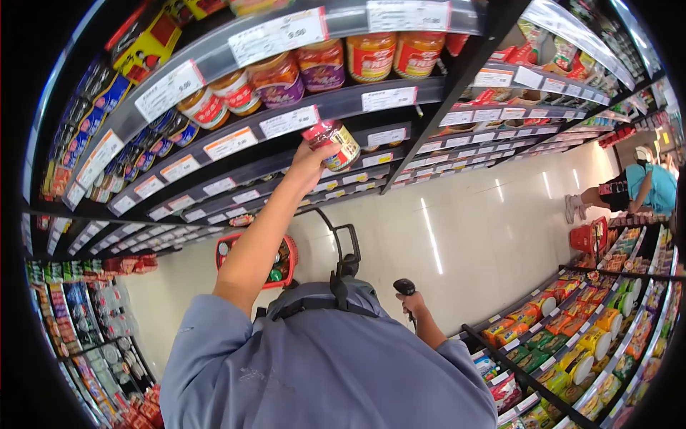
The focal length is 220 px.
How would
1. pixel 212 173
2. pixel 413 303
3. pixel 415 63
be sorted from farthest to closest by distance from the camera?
pixel 413 303 → pixel 212 173 → pixel 415 63

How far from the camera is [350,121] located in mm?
457

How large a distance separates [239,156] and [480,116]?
590 mm

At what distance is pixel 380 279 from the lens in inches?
51.92

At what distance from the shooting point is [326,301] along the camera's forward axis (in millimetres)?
403

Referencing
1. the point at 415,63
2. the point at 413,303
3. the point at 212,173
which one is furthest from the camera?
the point at 413,303

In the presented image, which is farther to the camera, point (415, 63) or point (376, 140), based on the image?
point (376, 140)

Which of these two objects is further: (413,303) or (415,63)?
(413,303)

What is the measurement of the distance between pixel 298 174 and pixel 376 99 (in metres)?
0.184

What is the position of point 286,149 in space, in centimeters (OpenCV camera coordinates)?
(-16.3, -14.7, 46.5)

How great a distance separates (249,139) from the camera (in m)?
0.321

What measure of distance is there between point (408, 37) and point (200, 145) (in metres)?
0.368

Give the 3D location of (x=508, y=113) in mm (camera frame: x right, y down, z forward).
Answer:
(424, -282, 463)

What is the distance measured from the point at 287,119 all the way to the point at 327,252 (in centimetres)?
117.4

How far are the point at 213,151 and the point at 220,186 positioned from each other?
0.204 metres

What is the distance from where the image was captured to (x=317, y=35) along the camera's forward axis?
158 millimetres

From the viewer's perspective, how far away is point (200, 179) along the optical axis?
44.2 cm

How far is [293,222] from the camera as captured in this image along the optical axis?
137.9cm

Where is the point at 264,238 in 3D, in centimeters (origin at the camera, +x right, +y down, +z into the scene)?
(-16.4, 4.2, 35.6)

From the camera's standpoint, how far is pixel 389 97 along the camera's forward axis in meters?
0.326

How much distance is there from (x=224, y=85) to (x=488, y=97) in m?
0.528

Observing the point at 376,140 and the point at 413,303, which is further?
the point at 413,303

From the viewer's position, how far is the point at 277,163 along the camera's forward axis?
0.493 metres
